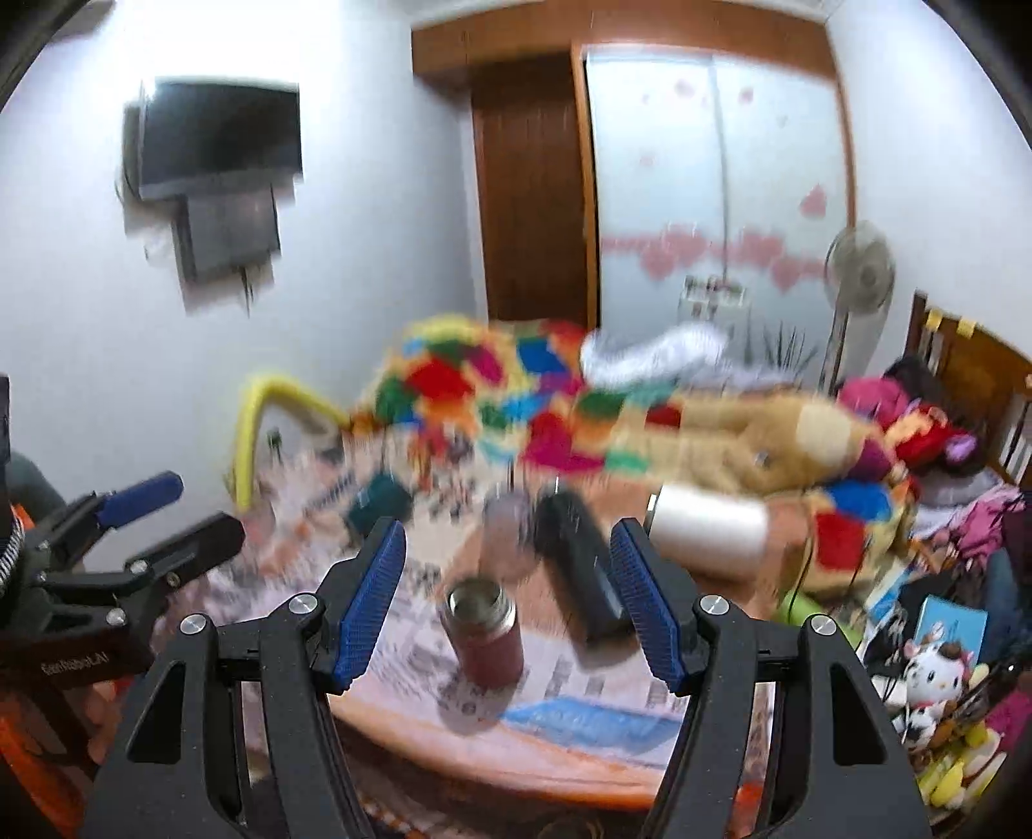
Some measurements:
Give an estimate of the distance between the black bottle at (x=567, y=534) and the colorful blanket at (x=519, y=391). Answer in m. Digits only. 0.681
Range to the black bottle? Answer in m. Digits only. 0.415
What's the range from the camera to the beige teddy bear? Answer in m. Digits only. 0.662
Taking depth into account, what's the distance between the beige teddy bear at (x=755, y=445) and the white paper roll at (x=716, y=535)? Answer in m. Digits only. 0.409
